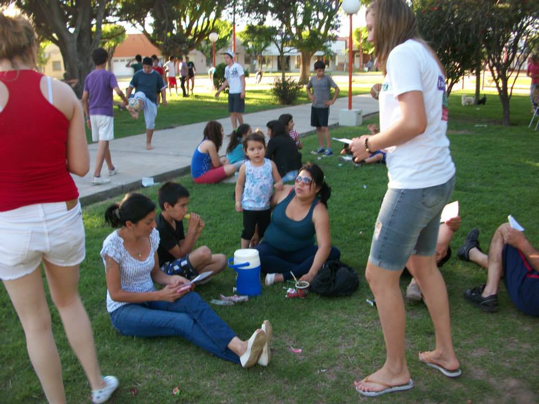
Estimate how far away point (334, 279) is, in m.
4.016
